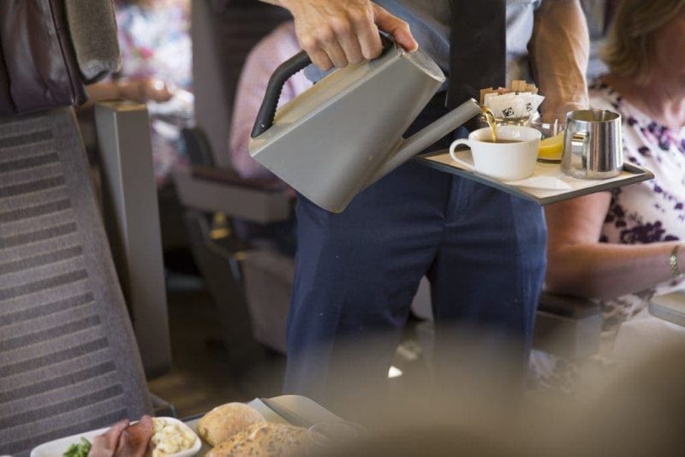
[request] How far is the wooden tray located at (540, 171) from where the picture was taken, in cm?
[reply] 202.4
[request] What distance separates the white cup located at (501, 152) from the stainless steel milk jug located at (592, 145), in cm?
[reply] 12.9
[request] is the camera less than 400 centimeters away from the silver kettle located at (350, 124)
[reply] Yes.
